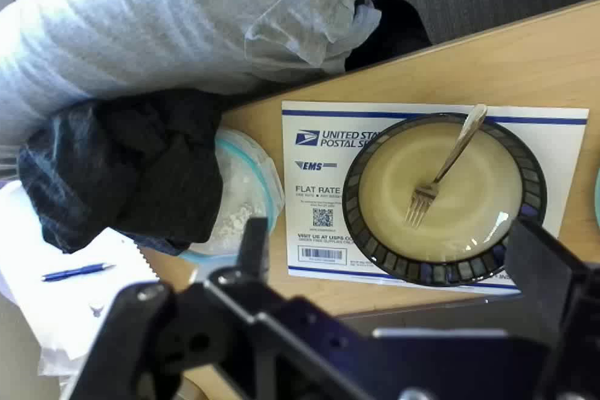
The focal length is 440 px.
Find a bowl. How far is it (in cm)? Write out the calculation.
Location: (446, 254)
Endpoints: (381, 269), (501, 126)
Apparent span = √((501 − 381)² + (269 − 126)²) = 187 px
Real span ≈ 21.1 cm
Depth = focal length × real span ÷ apparent span = 440 × 21.1 ÷ 187 = 49.6 cm
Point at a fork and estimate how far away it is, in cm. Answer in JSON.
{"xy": [425, 192], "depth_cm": 51.3}
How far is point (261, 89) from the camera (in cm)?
50.8
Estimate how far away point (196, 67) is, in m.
0.423
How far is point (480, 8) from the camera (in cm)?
118.1
